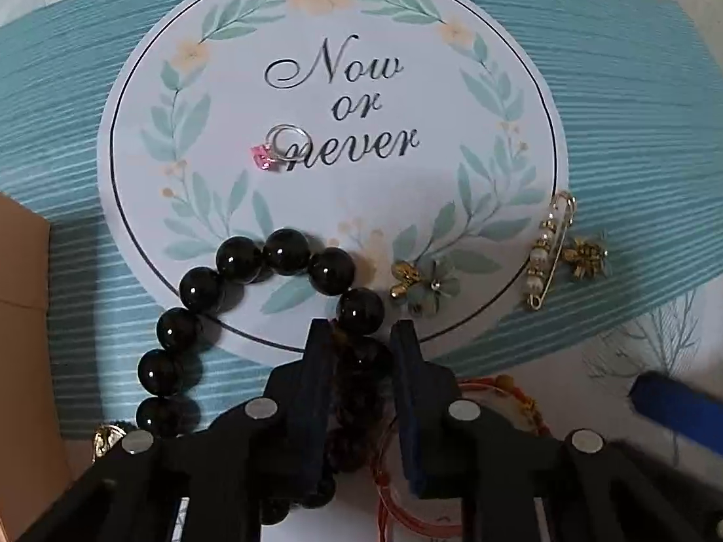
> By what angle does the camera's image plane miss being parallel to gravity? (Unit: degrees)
76
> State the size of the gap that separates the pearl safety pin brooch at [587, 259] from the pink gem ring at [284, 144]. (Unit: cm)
9.2
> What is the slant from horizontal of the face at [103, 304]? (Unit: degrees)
0
